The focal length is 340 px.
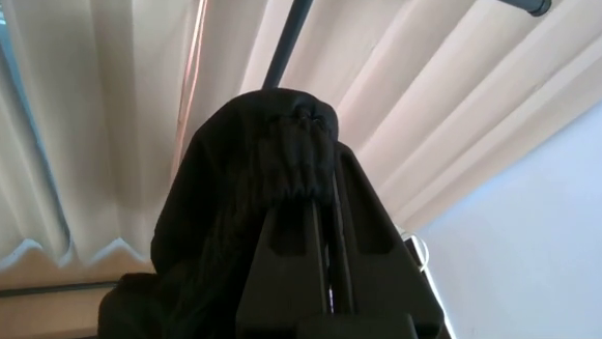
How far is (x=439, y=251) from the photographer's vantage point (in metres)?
1.491

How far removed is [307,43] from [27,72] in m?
0.499

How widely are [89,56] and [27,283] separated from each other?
87.4cm

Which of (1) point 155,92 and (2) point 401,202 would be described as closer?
(1) point 155,92

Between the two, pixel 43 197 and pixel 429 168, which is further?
pixel 429 168

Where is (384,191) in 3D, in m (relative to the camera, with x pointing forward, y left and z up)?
(1.187, -0.294, -0.078)

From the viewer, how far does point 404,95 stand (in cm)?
78.5

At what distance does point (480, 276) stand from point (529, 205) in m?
0.351

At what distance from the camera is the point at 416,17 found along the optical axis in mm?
608

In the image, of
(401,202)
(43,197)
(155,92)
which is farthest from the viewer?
(401,202)

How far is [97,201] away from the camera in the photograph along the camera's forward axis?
36.86 inches

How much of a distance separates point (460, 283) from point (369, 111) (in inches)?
38.69

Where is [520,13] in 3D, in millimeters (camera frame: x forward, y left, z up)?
(644, -424, 300)

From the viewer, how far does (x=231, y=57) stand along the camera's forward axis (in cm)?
60.2

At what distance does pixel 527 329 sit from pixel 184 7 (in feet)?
4.561

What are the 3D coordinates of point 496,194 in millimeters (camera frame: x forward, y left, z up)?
(1237, -718, -92)

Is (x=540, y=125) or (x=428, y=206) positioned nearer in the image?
(x=540, y=125)

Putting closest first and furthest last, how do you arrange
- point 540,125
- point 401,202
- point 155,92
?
point 155,92 → point 540,125 → point 401,202

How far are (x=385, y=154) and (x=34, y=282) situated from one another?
3.872ft

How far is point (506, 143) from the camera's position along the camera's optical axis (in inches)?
41.83

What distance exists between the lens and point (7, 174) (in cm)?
75.6

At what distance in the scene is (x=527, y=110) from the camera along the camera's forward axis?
92.0 centimetres

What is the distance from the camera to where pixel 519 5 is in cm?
43.5
